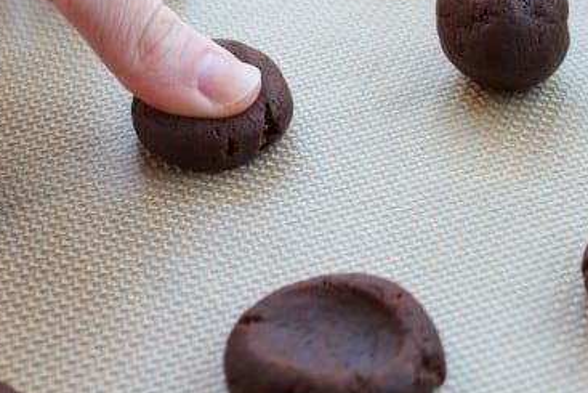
What's the depth of pixel (255, 262) in this frame in inches? Number only.
14.3
Check which of the flattened cookie dough disc at (335, 361) and pixel (108, 113) is farther from the camera.
pixel (108, 113)
What is the distance between the camera and pixel (21, 340) in inches? Number only.
13.8
How far apart, point to point, are pixel (108, 113) and the flattened cookie dough disc at (335, 361) in inches? Number only.
3.9
I want to know how far pixel (241, 348) is from the camera. (Unit: inches) Number only.
13.0
Tell me the distance between pixel (255, 262) and pixel (241, 348). (Unit: inches) Number only.
1.4
